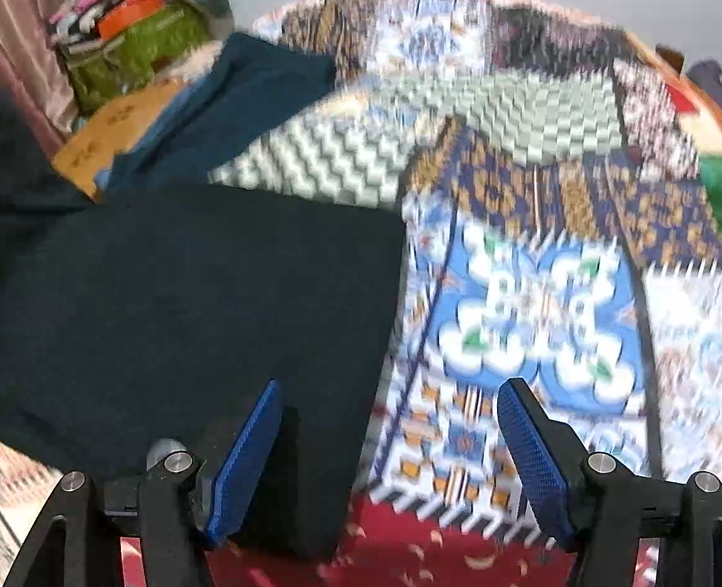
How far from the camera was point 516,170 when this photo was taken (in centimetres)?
33.1

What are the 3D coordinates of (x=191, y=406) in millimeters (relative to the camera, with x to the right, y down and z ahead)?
(-69, 45, 142)

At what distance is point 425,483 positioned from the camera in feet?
0.480

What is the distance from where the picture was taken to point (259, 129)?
1.407 ft

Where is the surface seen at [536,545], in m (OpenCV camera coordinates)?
(0.073, 0.109, 0.130)

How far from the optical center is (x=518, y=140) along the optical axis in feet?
1.172

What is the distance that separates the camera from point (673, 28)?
31.93 inches

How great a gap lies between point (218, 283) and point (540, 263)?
205 mm

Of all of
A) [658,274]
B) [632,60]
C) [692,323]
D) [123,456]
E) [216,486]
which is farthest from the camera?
[632,60]

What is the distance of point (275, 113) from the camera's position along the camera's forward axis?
446 millimetres

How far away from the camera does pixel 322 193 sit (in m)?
0.280

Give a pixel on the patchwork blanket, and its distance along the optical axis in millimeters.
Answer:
[544, 306], 217 millimeters

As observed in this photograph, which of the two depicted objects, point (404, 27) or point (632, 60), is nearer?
point (632, 60)

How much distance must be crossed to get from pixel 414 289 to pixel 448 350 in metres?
0.045

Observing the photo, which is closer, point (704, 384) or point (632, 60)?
point (704, 384)

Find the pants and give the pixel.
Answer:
(178, 306)

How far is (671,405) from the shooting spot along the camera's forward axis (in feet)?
0.494

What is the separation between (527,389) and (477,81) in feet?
1.365

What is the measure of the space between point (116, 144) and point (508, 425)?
0.790 meters
